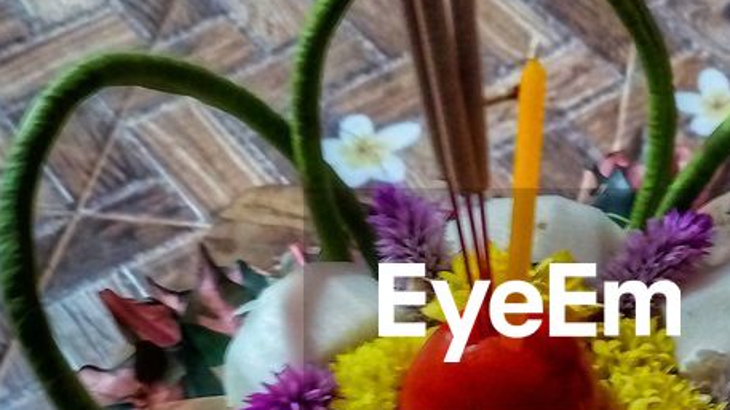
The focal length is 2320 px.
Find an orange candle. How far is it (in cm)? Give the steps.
Pixel: (526, 168)
Opposite edges: (518, 278), (534, 59)
Size in the image = √((534 - 518)² + (278 - 59)²) = 220 px
Actual size ≈ 5.1 cm
Distance = focal length × actual size / size in the image = 2320 × 5.1 / 220 = 53.8 cm
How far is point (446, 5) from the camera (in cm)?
49.9
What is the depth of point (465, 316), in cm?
55.8
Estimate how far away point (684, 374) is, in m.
0.587
